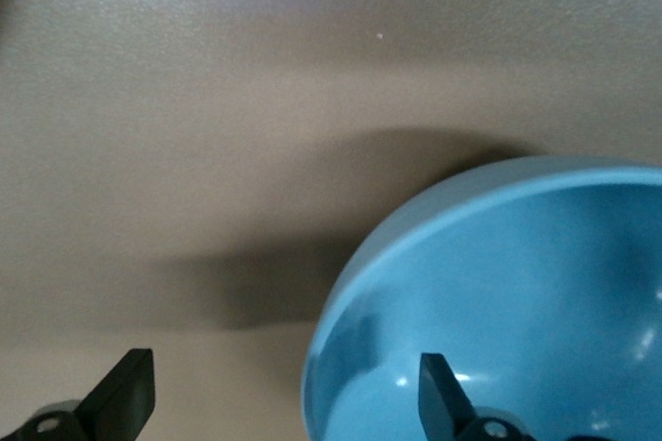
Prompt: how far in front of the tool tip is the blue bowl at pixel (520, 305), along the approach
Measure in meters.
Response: Approx. 0.007 m.

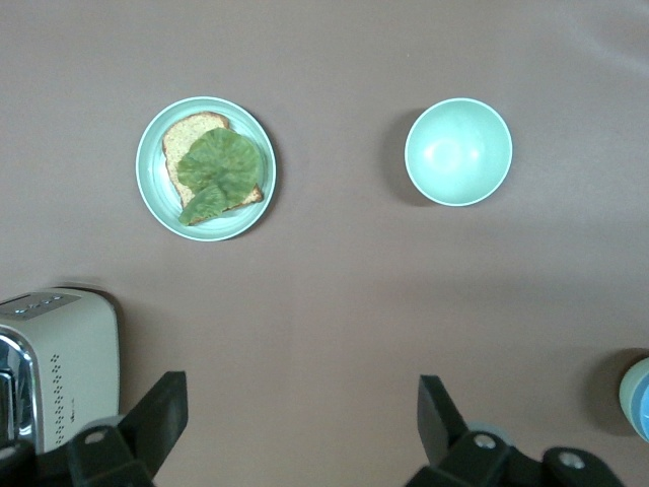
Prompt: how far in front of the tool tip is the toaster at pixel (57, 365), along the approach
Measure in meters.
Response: Approx. 0.294 m.

